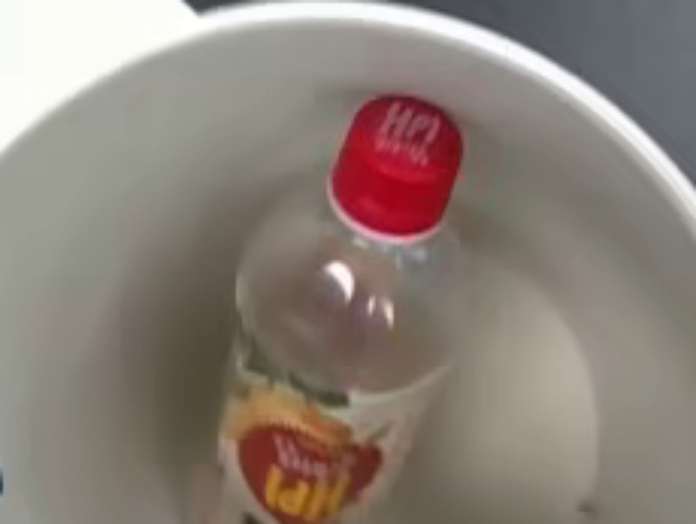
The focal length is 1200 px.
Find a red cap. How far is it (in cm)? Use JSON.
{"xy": [391, 168], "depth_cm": 31.8}
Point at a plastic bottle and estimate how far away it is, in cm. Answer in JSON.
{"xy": [346, 313], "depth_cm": 33.7}
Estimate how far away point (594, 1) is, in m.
1.294
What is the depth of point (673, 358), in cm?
32.7
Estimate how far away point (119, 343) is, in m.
0.374
